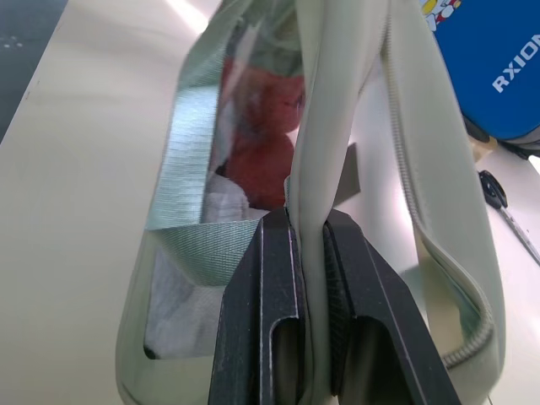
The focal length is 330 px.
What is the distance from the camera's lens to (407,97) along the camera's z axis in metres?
0.11

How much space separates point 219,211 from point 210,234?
0.069ft

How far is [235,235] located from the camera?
10.5cm

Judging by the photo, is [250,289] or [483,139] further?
[483,139]

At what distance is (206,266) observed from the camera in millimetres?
112

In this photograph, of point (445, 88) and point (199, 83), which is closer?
point (445, 88)

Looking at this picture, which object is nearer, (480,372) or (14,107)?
(480,372)

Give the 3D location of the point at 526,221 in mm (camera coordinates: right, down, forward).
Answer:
(370, 25, 469)

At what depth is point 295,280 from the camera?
64mm

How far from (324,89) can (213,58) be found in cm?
8.8

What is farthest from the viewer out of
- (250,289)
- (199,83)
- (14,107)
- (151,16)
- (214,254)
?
(151,16)

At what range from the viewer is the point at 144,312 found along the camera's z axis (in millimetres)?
125

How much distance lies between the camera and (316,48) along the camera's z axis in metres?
0.10

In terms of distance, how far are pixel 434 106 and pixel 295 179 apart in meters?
0.06

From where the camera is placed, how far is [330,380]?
67 millimetres

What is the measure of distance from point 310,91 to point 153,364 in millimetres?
100

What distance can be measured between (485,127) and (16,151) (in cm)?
51.8

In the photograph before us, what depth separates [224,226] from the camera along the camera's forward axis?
107 millimetres

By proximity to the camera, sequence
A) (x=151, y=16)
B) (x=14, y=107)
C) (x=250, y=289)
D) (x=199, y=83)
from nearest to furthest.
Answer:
(x=250, y=289) → (x=199, y=83) → (x=14, y=107) → (x=151, y=16)

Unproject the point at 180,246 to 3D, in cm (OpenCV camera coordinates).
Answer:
(-2.9, 1.5, 11.6)

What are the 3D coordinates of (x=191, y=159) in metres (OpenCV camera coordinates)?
(-0.031, -0.018, 0.138)

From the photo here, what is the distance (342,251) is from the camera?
0.07 meters
